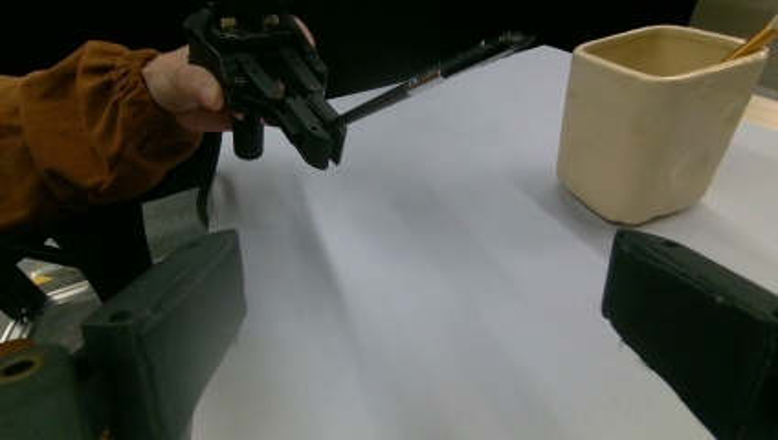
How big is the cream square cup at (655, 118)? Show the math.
Actual size ≈ 13.5 cm
Opposite edges: (633, 222), (676, 27)
Apparent size = √((676 − 633)² + (222 − 27)²) = 200 px
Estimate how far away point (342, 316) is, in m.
0.256
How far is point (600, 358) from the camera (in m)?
0.210
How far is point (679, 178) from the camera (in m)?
0.253
